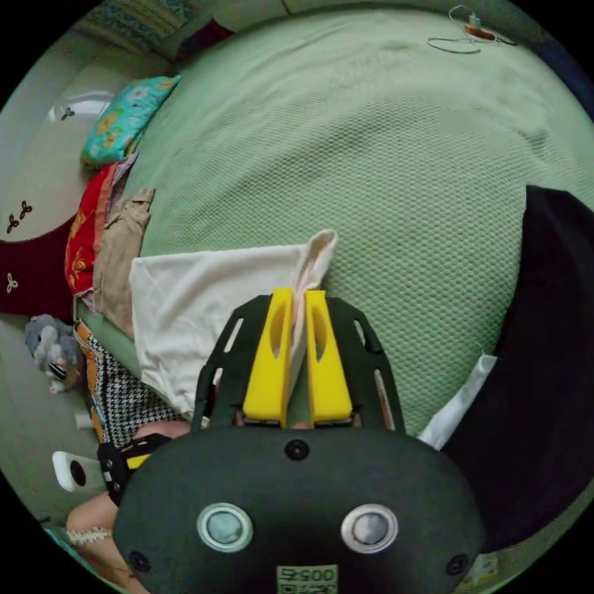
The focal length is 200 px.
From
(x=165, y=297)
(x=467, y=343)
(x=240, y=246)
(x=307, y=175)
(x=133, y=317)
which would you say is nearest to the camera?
(x=467, y=343)

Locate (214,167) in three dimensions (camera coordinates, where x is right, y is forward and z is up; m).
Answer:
(-0.180, 0.359, 0.277)

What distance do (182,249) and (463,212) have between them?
49.6 cm

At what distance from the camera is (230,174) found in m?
0.338

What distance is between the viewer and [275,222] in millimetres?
297

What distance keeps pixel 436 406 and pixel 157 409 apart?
132.5 cm

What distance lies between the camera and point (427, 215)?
0.208 metres

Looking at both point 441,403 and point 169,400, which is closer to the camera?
point 441,403

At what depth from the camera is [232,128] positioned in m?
0.352

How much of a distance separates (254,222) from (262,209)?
0.026m

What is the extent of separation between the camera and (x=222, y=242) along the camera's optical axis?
0.339 meters

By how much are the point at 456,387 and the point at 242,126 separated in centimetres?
60.6

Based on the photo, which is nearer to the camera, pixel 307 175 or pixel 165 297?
pixel 307 175

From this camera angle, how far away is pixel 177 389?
15.49 inches

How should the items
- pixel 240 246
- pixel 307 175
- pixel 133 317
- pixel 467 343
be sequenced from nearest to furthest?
1. pixel 467 343
2. pixel 307 175
3. pixel 240 246
4. pixel 133 317

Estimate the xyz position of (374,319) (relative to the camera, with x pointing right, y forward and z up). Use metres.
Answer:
(0.094, 0.230, -0.027)

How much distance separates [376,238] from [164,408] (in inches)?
53.42

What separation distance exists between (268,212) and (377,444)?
12.67 inches

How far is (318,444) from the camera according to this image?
0.046m

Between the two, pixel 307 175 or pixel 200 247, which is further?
pixel 200 247

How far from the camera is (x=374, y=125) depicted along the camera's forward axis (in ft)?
0.769

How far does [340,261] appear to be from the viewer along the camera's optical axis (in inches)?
10.06

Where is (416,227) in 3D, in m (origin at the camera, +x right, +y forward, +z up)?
(0.149, 0.214, 0.087)
